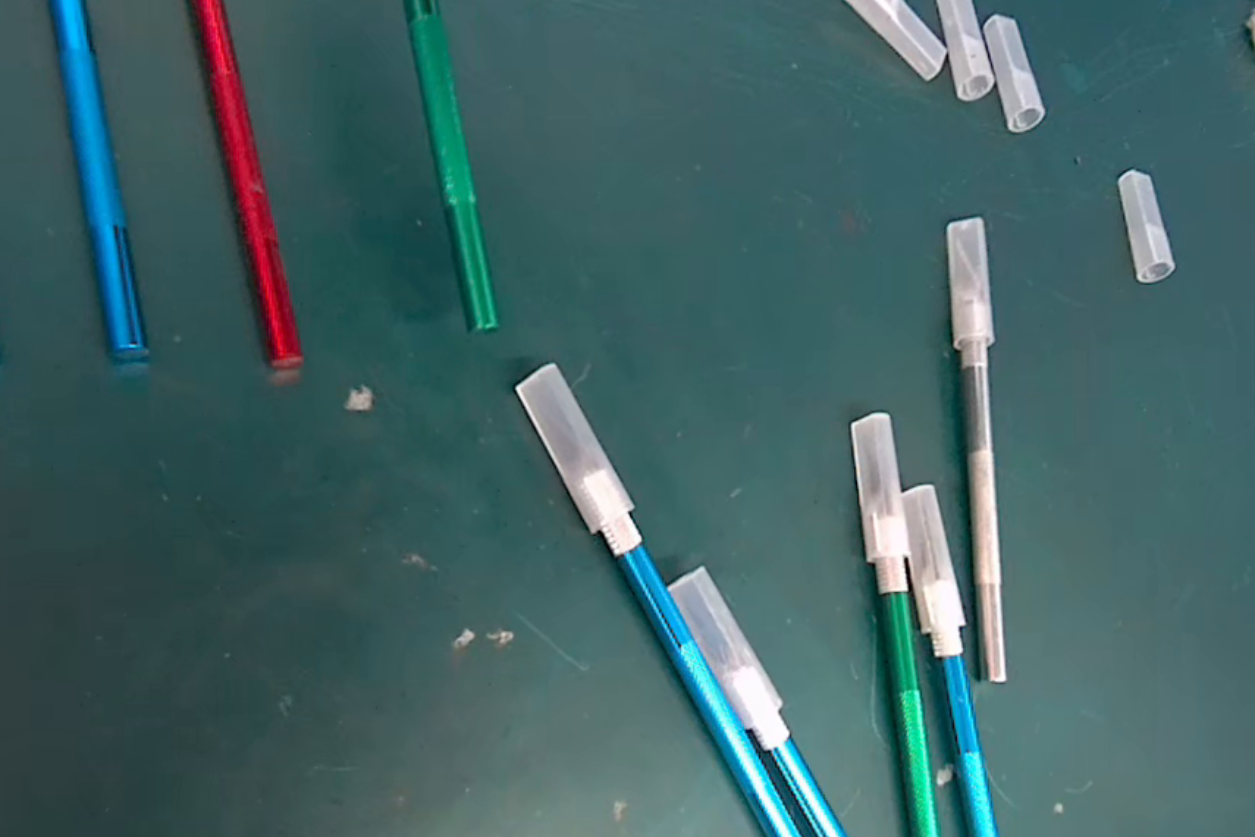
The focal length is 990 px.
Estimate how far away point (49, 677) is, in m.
0.19
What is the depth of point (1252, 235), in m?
0.39
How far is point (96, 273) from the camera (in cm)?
20.9
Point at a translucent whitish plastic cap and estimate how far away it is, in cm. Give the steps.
Location: (546, 392)
Opposite edges: (533, 373), (629, 549)
Size in the image = √((629 − 533)² + (549 − 373)²) = 200 px
Actual size ≈ 4.8 cm
Depth = focal length × actual size ÷ size in the image = 990 × 4.8 ÷ 200 = 23.8 cm
